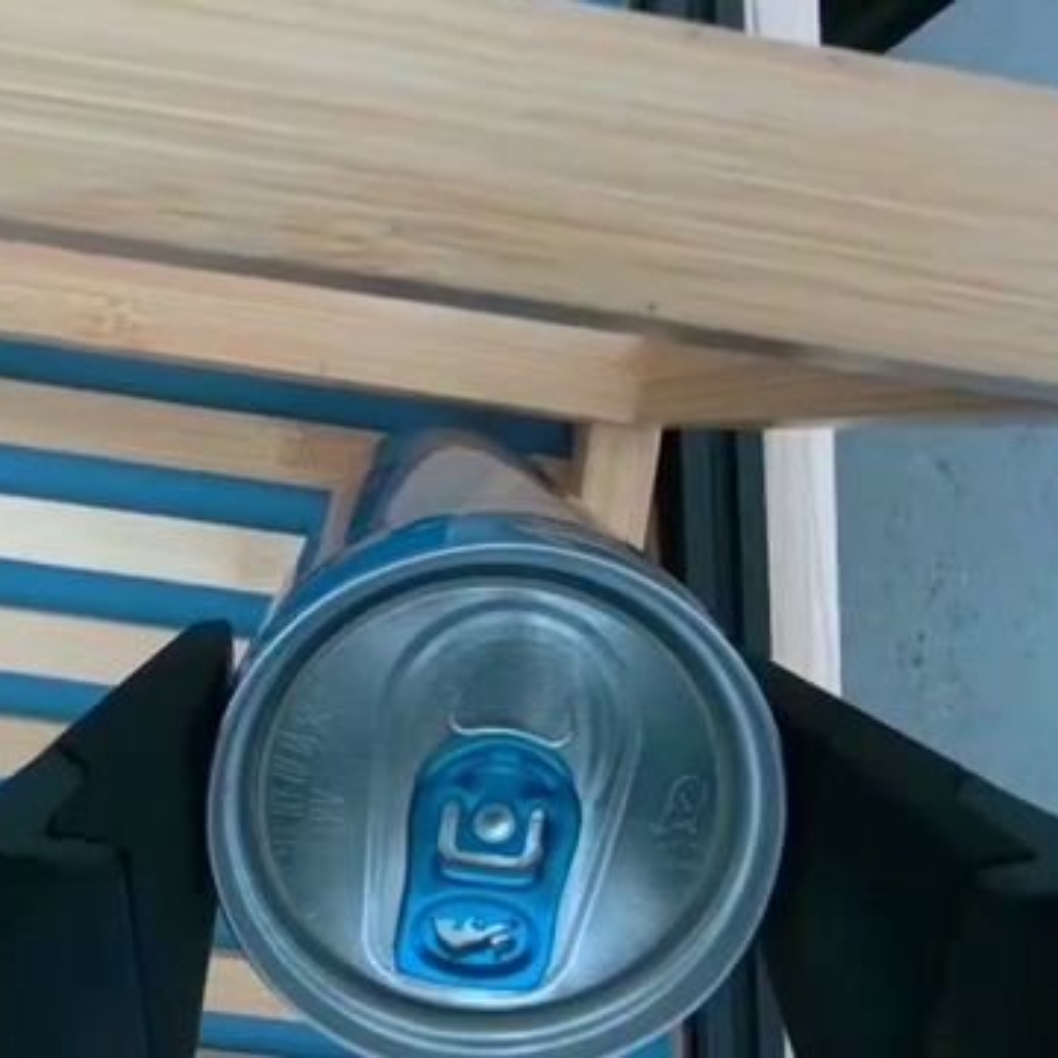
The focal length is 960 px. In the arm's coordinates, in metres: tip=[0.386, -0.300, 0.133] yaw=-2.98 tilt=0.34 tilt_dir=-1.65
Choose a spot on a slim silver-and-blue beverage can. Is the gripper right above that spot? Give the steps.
Slim silver-and-blue beverage can: pixel (498, 780)
Going straight down, the gripper lands at: (491, 695)
Error right in the picture: about -0.003 m
Error up in the picture: about -0.004 m
Picture right, in the arm's axes = (cos(yaw), sin(yaw)) = (cos(-2.98), sin(-2.98)) = (-0.987, -0.161)
Picture up, in the arm's axes = (-sin(yaw), cos(yaw)) = (0.161, -0.987)
Move = error right * picture right + error up * picture up = -0.003 * (-0.987, -0.161) + (-0.004) * (0.161, -0.987) = (0.002, 0.004) m
Target = tip + move = (0.386, -0.300) + (0.002, 0.004) = (0.388, -0.296) m
Distance to move = sqrt(0.002^2 + 0.004^2) = 0.004 m
Lined up (within 0.02 m)? 0.004 < 0.02, so yes
